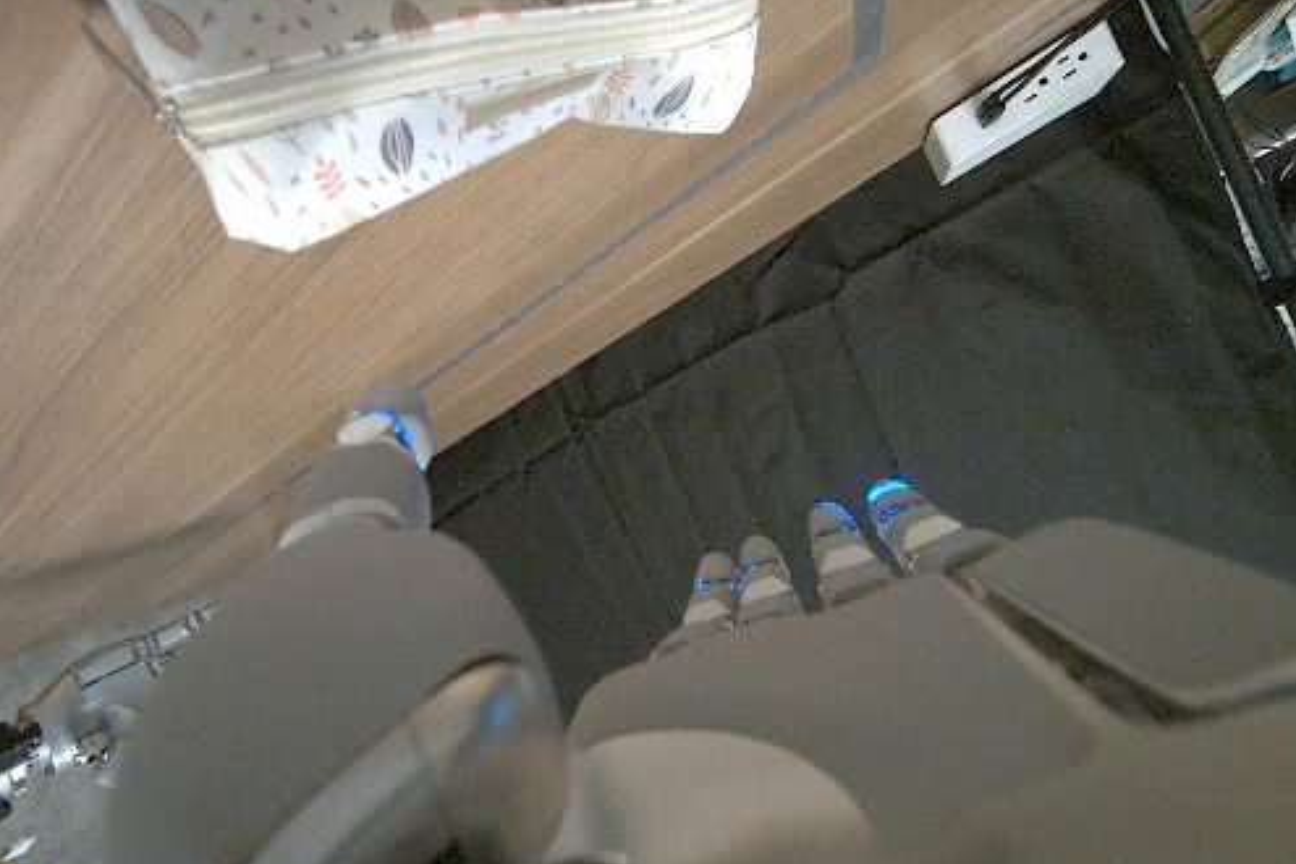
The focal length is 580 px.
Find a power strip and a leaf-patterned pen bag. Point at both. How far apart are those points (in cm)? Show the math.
Power strip: pixel (962, 142), depth: about 52.8 cm
Leaf-patterned pen bag: pixel (346, 85), depth: about 14.3 cm
Difference in the image plane: about 43.0 cm
Depth difference = 52.8 - 14.3 = 38.5 cm
Total distance = sqrt(difference in the image plane^2 + depth difference^2) = sqrt(43.0^2 + 38.5^2) = 57.7 cm
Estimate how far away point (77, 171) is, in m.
0.188
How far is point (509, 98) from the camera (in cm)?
17.6
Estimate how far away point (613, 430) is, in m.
0.875
